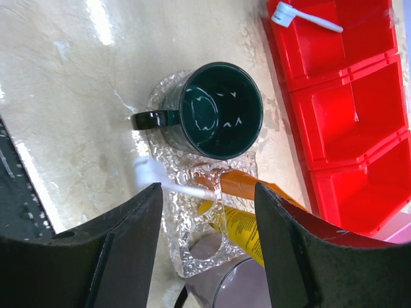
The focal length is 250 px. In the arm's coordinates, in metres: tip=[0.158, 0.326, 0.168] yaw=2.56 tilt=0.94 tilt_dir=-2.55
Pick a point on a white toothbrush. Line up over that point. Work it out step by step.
White toothbrush: at (177, 187)
Spot straight below the gripper: (143, 169)
Gap right in the image ≈ 0.009 m
Gap up in the image ≈ -0.011 m
Image right, in the arm's axes = (cos(yaw), sin(yaw)) = (cos(2.56), sin(2.56)) = (-0.836, 0.549)
Image up, in the arm's axes = (-sin(yaw), cos(yaw)) = (-0.549, -0.836)
Move = gap right · image right + gap up · image up = 0.009 · (-0.836, 0.549) + (-0.011) · (-0.549, -0.836) = (-0.001, 0.014) m
Target = tip + move = (0.158, 0.326) + (-0.001, 0.014) = (0.157, 0.340) m
Length of the move = √((-0.001)² + 0.014²) = 0.014 m
Lined up to begin with (within 0.02 m)? 0.014 < 0.02, so yes
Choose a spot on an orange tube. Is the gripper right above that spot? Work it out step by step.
Orange tube: at (241, 182)
Spot straight below the gripper: (143, 169)
Gap right in the image ≈ 0.056 m
Gap up in the image ≈ -0.005 m
Image right, in the arm's axes = (cos(yaw), sin(yaw)) = (cos(2.56), sin(2.56)) = (-0.836, 0.549)
Image up, in the arm's axes = (-sin(yaw), cos(yaw)) = (-0.549, -0.836)
Move = gap right · image right + gap up · image up = 0.056 · (-0.836, 0.549) + (-0.005) · (-0.549, -0.836) = (-0.044, 0.035) m
Target = tip + move = (0.158, 0.326) + (-0.044, 0.035) = (0.114, 0.361) m
Length of the move = √((-0.044)² + 0.035²) = 0.056 m
Lined up (within 0.02 m)? 0.056 ≥ 0.02, so no
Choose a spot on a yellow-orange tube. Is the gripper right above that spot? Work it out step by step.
Yellow-orange tube: at (244, 227)
Spot straight below the gripper: (143, 169)
Gap right in the image ≈ 0.071 m
Gap up in the image ≈ -0.050 m
Image right, in the arm's axes = (cos(yaw), sin(yaw)) = (cos(2.56), sin(2.56)) = (-0.836, 0.549)
Image up, in the arm's axes = (-sin(yaw), cos(yaw)) = (-0.549, -0.836)
Move = gap right · image right + gap up · image up = 0.071 · (-0.836, 0.549) + (-0.050) · (-0.549, -0.836) = (-0.032, 0.081) m
Target = tip + move = (0.158, 0.326) + (-0.032, 0.081) = (0.126, 0.407) m
Length of the move = √((-0.032)² + 0.081²) = 0.087 m
Lined up (within 0.02 m)? 0.087 ≥ 0.02, so no
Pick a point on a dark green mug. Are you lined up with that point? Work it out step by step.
Dark green mug: at (219, 109)
Spot straight below the gripper: (143, 169)
Gap right in the image ≈ 0.084 m
Gap up in the image ≈ 0.071 m
Image right, in the arm's axes = (cos(yaw), sin(yaw)) = (cos(2.56), sin(2.56)) = (-0.836, 0.549)
Image up, in the arm's axes = (-sin(yaw), cos(yaw)) = (-0.549, -0.836)
Move = gap right · image right + gap up · image up = 0.084 · (-0.836, 0.549) + 0.071 · (-0.549, -0.836) = (-0.109, -0.013) m
Target = tip + move = (0.158, 0.326) + (-0.109, -0.013) = (0.049, 0.313) m
Length of the move = √((-0.109)² + (-0.013)²) = 0.110 m
Lined up (within 0.02 m)? 0.110 ≥ 0.02, so no
